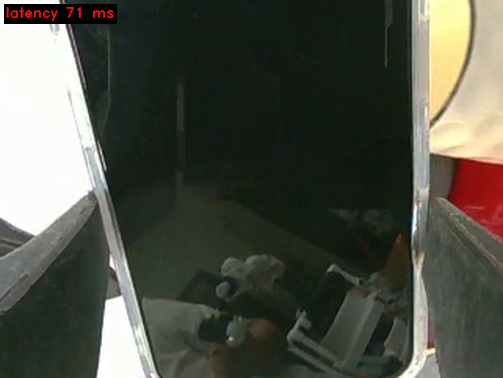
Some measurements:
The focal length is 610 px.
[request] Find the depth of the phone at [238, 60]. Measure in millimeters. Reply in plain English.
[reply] It's about 124 mm away.
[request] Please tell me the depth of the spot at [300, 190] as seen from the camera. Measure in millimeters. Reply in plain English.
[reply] It's about 139 mm away.
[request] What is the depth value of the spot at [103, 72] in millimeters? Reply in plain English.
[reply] It's 127 mm away.
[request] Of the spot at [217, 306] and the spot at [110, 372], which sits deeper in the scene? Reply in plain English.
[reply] I think the spot at [110, 372].
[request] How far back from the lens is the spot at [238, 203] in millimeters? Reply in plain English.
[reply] 142 mm.
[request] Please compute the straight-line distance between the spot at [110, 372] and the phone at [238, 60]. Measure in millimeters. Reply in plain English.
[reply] They're about 839 mm apart.
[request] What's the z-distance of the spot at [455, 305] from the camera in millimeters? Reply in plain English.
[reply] The camera is 121 mm from the spot at [455, 305].
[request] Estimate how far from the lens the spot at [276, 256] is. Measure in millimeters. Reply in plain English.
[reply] Around 150 mm.
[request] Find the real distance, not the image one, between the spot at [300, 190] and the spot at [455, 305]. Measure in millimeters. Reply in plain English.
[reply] Best guess: 41 mm.
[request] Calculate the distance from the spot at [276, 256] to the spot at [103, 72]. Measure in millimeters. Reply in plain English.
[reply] Around 59 mm, point to point.
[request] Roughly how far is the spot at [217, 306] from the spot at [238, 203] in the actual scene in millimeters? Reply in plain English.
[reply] I get 32 mm.
